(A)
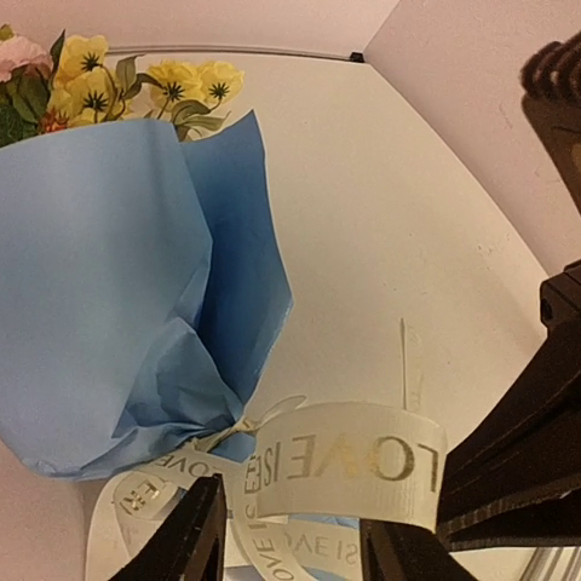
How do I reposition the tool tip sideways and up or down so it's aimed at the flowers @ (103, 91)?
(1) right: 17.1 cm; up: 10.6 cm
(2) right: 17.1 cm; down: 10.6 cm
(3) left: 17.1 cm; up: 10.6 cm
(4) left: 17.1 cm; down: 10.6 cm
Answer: (3)
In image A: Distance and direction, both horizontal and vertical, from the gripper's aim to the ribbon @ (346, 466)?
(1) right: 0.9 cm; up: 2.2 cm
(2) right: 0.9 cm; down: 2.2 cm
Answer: (1)
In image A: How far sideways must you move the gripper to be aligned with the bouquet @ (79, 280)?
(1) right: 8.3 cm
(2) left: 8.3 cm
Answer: (2)
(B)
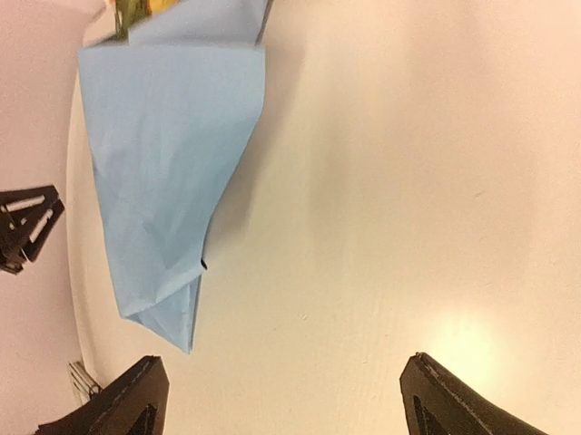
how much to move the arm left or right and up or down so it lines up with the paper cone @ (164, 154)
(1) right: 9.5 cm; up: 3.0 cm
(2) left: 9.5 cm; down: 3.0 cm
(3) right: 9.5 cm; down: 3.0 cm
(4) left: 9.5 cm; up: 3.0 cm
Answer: (4)
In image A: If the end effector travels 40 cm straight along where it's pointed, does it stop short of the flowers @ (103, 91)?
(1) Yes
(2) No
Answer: (2)
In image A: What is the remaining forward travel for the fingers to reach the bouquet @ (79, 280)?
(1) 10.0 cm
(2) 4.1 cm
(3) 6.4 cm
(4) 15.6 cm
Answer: (3)
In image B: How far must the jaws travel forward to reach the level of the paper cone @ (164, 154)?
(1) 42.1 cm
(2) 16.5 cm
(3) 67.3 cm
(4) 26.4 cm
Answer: (2)
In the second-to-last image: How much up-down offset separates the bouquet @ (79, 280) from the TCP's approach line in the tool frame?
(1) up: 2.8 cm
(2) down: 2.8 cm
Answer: (1)
